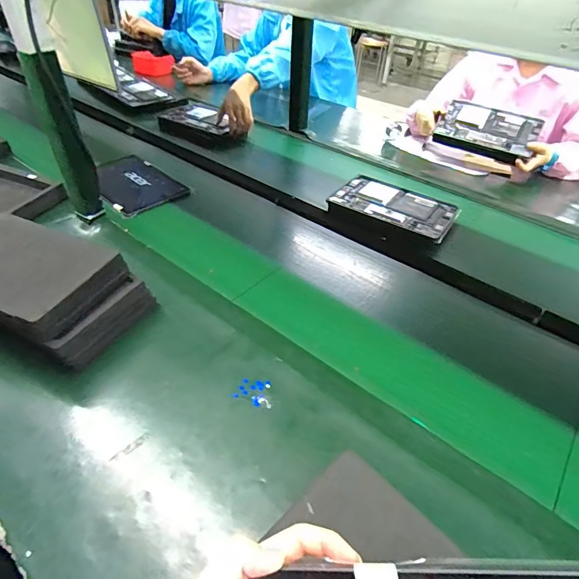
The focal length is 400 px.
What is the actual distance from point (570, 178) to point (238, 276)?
98.1 centimetres

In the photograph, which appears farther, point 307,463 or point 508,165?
point 508,165

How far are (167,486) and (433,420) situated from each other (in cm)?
32.8

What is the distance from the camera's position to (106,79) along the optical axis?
1075 mm

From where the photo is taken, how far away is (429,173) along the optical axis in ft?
3.692

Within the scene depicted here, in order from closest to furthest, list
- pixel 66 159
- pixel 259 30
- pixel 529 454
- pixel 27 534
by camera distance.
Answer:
pixel 27 534 < pixel 529 454 < pixel 66 159 < pixel 259 30

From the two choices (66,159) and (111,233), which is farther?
(111,233)

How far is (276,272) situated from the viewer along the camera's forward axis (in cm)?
72.9

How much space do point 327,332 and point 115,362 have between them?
313 mm

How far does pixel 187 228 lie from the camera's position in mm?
821

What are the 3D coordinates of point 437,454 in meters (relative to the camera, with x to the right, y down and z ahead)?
(0.175, 0.195, 0.470)

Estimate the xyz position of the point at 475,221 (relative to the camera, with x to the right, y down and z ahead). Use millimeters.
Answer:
(495, -182, 1058)

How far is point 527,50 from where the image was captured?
0.249 metres

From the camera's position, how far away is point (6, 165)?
1.032 meters

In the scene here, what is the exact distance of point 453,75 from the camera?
1279mm

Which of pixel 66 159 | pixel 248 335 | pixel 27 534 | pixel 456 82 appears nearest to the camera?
pixel 27 534

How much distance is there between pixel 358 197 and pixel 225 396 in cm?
56.2

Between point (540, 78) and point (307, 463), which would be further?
point (540, 78)

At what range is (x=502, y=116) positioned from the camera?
109.3 centimetres

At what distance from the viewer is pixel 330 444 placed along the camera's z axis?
0.480 m

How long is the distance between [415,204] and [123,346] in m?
0.659

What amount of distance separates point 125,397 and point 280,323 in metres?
0.241

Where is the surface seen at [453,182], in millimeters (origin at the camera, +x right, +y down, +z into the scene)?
(457, -298, 1108)
